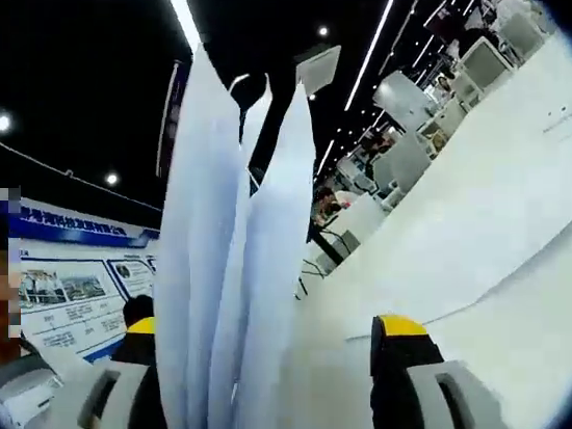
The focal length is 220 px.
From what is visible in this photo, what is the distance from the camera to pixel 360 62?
3664 millimetres

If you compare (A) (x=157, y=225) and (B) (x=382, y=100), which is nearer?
(A) (x=157, y=225)

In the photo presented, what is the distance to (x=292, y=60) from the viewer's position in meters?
2.50

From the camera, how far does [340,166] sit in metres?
5.53

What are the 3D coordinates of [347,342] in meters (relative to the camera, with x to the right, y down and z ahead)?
(0.068, 0.137, 0.200)

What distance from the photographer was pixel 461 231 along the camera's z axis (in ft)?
0.62

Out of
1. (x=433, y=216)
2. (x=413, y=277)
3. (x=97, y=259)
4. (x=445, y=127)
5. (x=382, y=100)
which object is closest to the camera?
(x=413, y=277)

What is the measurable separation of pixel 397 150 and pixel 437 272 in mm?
1962

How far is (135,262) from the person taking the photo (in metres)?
2.10

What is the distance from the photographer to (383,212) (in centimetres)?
194.4

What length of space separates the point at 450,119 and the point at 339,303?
3.53 meters

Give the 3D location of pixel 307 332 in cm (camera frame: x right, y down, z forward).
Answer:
(3.4, 18.2, 30.1)

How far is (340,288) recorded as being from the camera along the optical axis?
378 millimetres

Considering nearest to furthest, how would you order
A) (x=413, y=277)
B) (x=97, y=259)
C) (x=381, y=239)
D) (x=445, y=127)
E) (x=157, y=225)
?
(x=413, y=277)
(x=381, y=239)
(x=97, y=259)
(x=445, y=127)
(x=157, y=225)

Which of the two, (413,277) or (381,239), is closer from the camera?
(413,277)

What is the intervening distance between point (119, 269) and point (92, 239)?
439 millimetres

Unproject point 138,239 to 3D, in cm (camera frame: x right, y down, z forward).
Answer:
(-203.7, 33.7, 253.2)

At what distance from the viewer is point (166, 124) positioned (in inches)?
29.18

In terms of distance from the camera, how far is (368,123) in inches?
209.58

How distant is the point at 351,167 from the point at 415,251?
552.8 cm

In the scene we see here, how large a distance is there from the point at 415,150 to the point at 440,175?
1.50 meters

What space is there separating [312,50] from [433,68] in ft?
16.54

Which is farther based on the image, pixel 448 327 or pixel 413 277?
pixel 413 277
